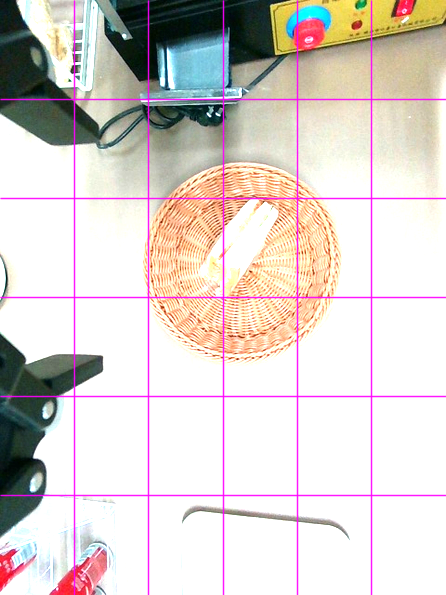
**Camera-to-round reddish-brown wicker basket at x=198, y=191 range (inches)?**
21.5

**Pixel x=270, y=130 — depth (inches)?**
22.1

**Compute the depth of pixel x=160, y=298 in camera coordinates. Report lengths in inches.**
21.8

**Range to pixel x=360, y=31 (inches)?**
19.6

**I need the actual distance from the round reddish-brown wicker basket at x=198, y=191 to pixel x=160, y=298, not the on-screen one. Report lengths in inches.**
6.8

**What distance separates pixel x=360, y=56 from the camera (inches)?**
20.9

